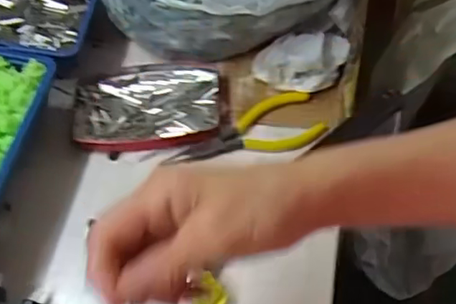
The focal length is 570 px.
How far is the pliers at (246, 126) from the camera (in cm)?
45.1
